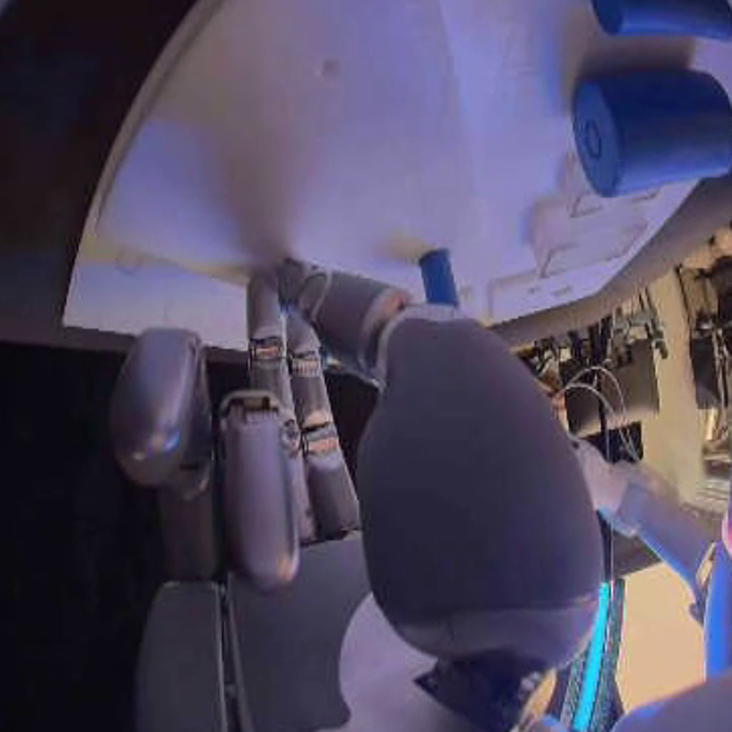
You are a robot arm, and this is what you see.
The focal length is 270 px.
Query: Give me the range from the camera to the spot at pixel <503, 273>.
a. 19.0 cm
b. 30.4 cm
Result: a
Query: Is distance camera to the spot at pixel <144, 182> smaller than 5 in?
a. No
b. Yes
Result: b
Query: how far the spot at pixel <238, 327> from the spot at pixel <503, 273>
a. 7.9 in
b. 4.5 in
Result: a
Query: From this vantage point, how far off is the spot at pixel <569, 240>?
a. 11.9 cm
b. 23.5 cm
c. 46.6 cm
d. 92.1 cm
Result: a
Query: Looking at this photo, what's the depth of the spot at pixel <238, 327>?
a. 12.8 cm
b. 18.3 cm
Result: b
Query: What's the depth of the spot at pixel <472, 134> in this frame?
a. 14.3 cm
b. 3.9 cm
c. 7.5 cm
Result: c
